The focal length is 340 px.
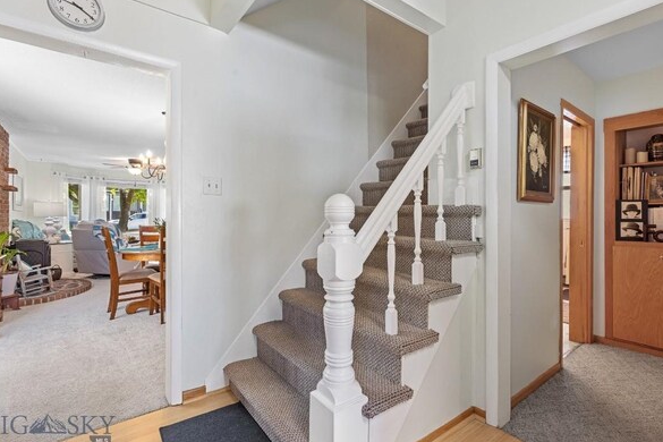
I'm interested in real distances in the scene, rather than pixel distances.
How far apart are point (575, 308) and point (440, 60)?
8.27 ft

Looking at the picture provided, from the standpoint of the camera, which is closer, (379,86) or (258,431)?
(258,431)

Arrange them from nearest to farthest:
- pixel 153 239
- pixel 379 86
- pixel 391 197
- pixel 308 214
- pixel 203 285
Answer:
1. pixel 391 197
2. pixel 203 285
3. pixel 308 214
4. pixel 379 86
5. pixel 153 239

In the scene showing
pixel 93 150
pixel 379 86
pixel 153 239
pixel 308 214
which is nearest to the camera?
pixel 308 214

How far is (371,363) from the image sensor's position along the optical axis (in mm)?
1617

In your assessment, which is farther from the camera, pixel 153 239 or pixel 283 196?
pixel 153 239

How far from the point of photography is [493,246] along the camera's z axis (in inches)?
70.3

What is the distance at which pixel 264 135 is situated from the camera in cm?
234

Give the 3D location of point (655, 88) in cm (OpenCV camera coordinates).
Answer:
(264, -107, 269)

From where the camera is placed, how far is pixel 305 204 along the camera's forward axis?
2.58 m

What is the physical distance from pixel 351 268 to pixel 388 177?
5.82 ft

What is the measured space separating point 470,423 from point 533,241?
1.16 metres

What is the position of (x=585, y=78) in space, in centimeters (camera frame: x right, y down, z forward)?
(213, -119, 279)

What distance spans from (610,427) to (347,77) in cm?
284

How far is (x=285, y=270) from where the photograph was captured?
247cm

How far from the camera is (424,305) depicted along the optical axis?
63.7 inches

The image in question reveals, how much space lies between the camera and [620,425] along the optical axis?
1816 mm

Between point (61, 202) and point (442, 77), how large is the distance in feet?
30.2

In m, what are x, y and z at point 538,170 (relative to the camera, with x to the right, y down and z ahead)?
(1.35, -0.33, 2.18)

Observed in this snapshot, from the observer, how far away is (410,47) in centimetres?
350

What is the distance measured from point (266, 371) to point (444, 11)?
7.86 feet

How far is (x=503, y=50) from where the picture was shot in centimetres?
173
